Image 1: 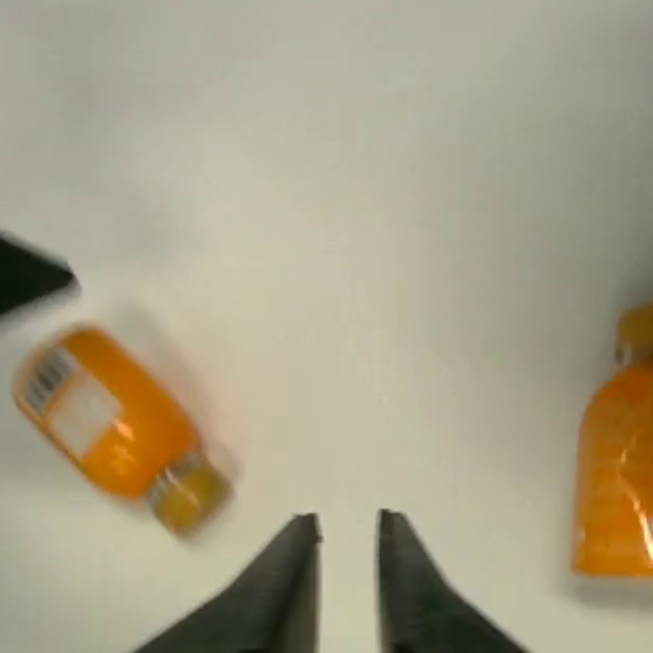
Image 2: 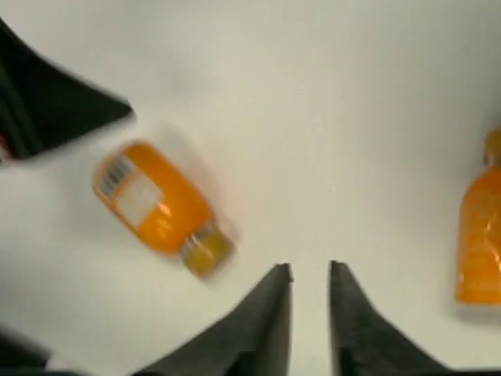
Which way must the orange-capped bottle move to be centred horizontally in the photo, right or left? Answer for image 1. right
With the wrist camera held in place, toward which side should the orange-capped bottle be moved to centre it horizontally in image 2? right
